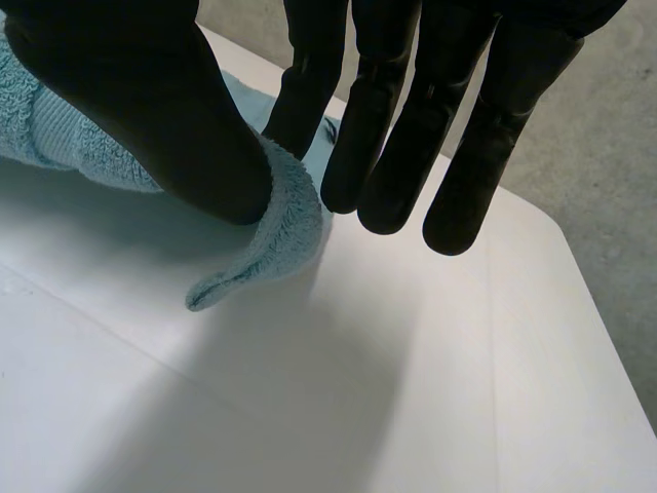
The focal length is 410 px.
Report the depth value at the spot at x=68, y=388. A rough figure will do.
Answer: 139mm.
Camera distance of the spot at x=462, y=256? A rough figure will do.
Answer: 357mm.
Let me know the depth of the spot at x=16, y=347. A rough figure will do.
Answer: 142mm.
Depth of the spot at x=199, y=383 from the viewer? A rough figure will do.
Answer: 160mm.
What depth would a depth sensor at the camera report for the spot at x=317, y=431? A rough figure will do.
Answer: 166mm.
Determine the distance from the spot at x=199, y=383 to the spot at x=221, y=406. A rough figure will do.
Answer: 13mm.
Tell me how far it is between the spot at x=16, y=347 and the spot at x=462, y=256. A rough figure will do.
Answer: 316mm.
How far does the camera sit from the spot at x=365, y=441? A rough figure will do.
Answer: 172mm.
